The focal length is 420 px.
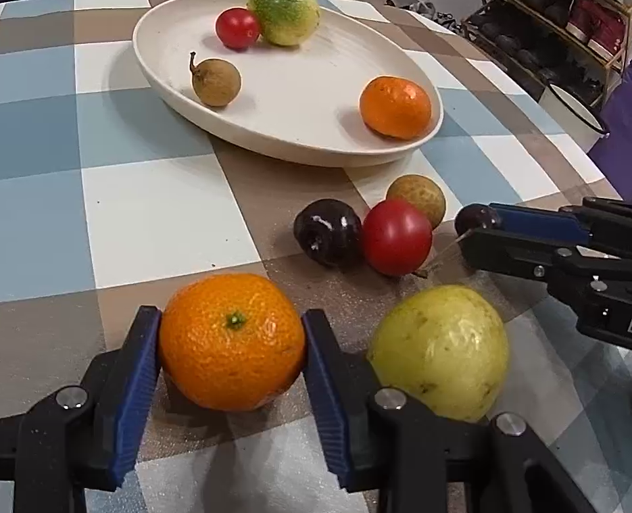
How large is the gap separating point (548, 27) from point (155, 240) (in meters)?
1.84

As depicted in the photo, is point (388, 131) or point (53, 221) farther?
point (388, 131)

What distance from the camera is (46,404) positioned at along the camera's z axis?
6.7 centimetres

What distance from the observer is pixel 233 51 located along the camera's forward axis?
0.955ft

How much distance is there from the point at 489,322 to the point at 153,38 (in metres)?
0.27

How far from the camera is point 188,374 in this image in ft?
0.34

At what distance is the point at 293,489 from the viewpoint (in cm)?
13.6

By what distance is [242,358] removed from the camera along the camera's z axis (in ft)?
0.34

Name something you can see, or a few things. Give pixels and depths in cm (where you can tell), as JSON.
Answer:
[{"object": "cream plate", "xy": [420, 85]}, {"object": "checked desk", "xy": [11, 207], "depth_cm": 15.9}, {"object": "orange mandarin", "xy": [232, 340], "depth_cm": 10.4}]

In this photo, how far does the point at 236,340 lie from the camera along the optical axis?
0.340 feet

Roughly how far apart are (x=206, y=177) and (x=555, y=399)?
232 millimetres

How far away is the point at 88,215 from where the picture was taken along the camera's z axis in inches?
6.79

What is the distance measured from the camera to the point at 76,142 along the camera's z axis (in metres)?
0.20

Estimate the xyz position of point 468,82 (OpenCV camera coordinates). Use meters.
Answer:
(0.180, -0.186, 0.418)

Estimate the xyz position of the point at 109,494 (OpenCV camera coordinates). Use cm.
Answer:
(-6.4, 8.4, 11.2)

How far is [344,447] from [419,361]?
64 mm

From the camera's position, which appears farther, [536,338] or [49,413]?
[536,338]

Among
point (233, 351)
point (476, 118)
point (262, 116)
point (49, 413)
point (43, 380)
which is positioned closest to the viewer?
point (49, 413)
